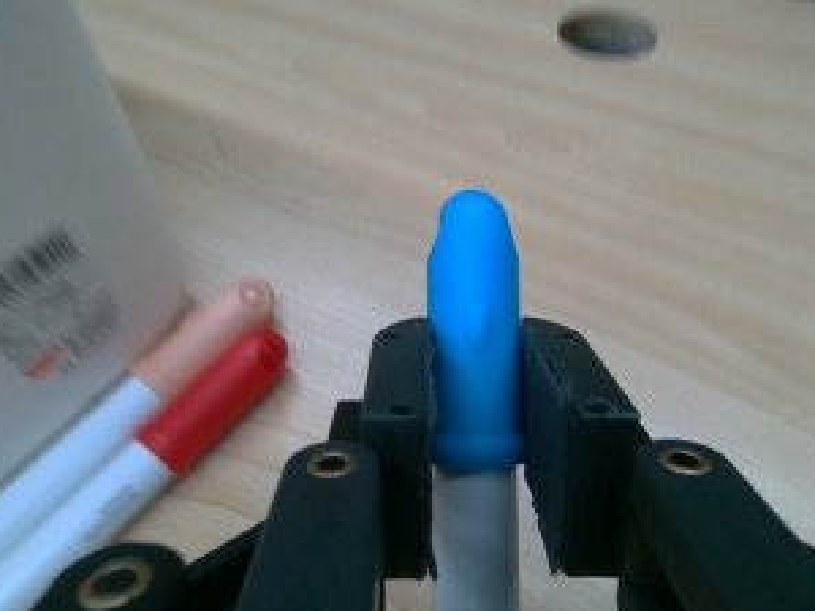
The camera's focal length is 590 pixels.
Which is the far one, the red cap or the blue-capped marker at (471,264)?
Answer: The red cap sits farther back.
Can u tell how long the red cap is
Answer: I'd guess 4.4 centimetres.
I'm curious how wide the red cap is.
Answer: Just about 1.6 centimetres.
